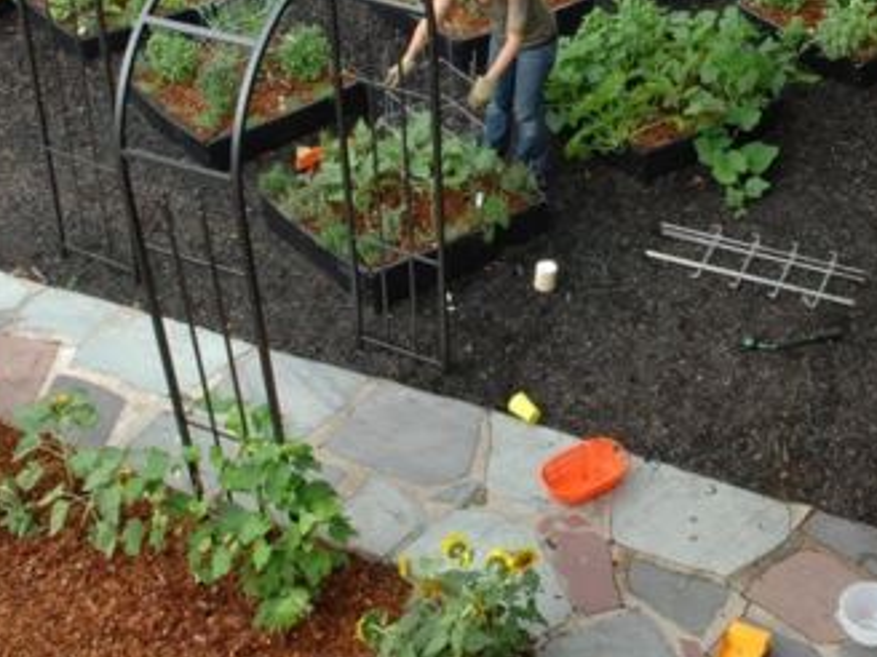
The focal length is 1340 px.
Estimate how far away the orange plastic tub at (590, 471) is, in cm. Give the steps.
Opposite edges: (544, 490), (625, 450)
Actual span ≈ 36.6 cm
Span in the image = √((625 − 544)² + (490 − 450)²) = 90 px
Distance = focal length × actual span / span in the image = 1340 × 36.6 / 90 = 544.9 cm
